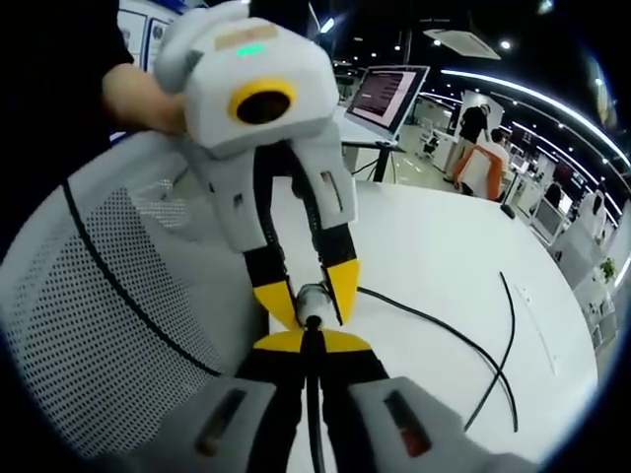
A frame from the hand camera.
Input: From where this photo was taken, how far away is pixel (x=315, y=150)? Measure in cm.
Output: Approx. 11.9 cm
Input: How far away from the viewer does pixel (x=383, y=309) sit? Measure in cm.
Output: Approx. 27.7 cm
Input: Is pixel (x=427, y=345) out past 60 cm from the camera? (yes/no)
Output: No
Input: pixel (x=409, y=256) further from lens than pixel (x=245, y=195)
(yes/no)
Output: Yes
